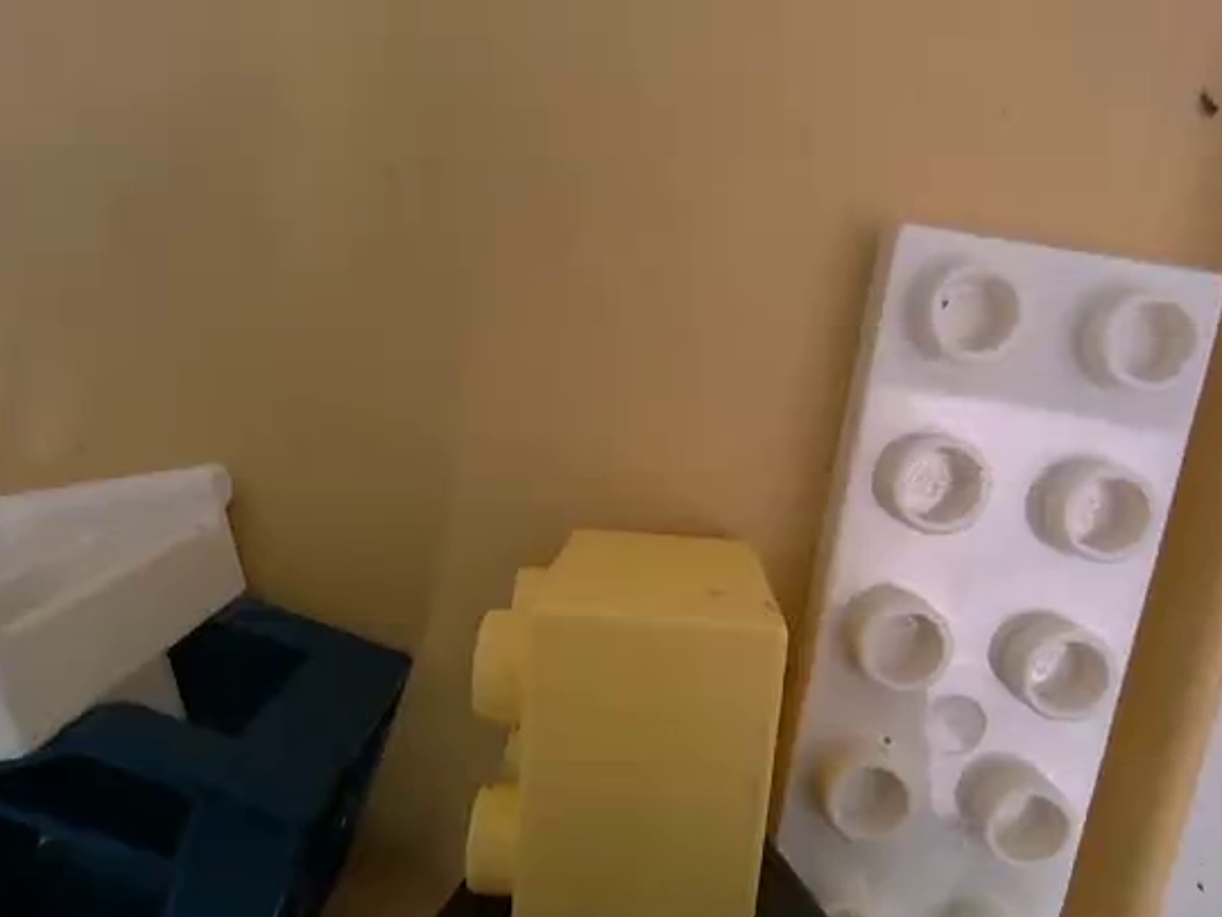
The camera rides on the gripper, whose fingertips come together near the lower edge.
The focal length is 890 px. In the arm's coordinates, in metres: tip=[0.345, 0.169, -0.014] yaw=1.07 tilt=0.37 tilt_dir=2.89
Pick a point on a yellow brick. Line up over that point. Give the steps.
Yellow brick: at (648, 793)
Where the gripper would land: (625, 872)
Gap right in the picture ~ 0.003 m
Gap up in the picture ~ 0.017 m
Picture right, in the arm's axes = (cos(yaw), sin(yaw)) = (cos(1.07), sin(1.07)) = (0.480, 0.877)
Picture up, in the arm's axes = (-sin(yaw), cos(yaw)) = (-0.877, 0.480)
Move = gap right * picture right + gap up * picture up = 0.003 * (0.480, 0.877) + 0.017 * (-0.877, 0.480) = (-0.013, 0.011) m
Target = tip + move = (0.345, 0.169) + (-0.013, 0.011) = (0.332, 0.180) m
Length of the move = sqrt((-0.013)**2 + 0.011**2) = 0.017 m
Already lined up (within 0.02 m)? 0.017 < 0.02, so yes
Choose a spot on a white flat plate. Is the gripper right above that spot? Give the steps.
White flat plate: at (1010, 612)
Where the gripper would land: (625, 872)
Gap right in the picture ~ 0.039 m
Gap up in the picture ~ 0.028 m
Picture right, in the arm's axes = (cos(yaw), sin(yaw)) = (cos(1.07), sin(1.07)) = (0.480, 0.877)
Picture up, in the arm's axes = (-sin(yaw), cos(yaw)) = (-0.877, 0.480)
Move = gap right * picture right + gap up * picture up = 0.039 * (0.480, 0.877) + 0.028 * (-0.877, 0.480) = (-0.006, 0.048) m
Target = tip + move = (0.345, 0.169) + (-0.006, 0.048) = (0.339, 0.217) m
Length of the move = sqrt((-0.006)**2 + 0.048**2) = 0.048 m
Lined up (within 0.02 m)? 0.048 >= 0.02, so no
